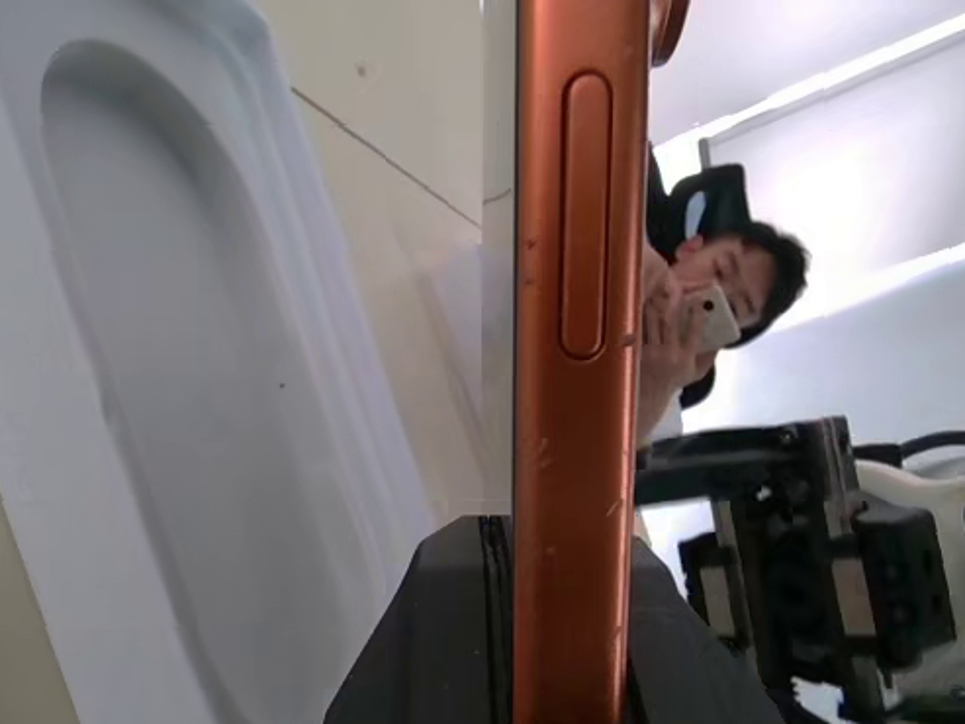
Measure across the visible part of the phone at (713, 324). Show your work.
True size: about 7.7 cm
Edges: (701, 290), (722, 346)
Size in the image = sqrt((722 - 701)^2 + (346 - 290)^2) = 60 px
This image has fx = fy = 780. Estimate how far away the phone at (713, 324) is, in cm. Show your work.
Distance from the camera = focal length * true size / size in the image = 780 * 7.7 / 60 = 100.1 cm
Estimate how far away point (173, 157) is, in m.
0.17
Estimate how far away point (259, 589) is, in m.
0.15
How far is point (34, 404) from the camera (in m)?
0.11
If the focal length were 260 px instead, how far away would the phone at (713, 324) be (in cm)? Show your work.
Distance from the camera = focal length * true size / size in the image = 260 * 7.7 / 60 = 33.4 cm
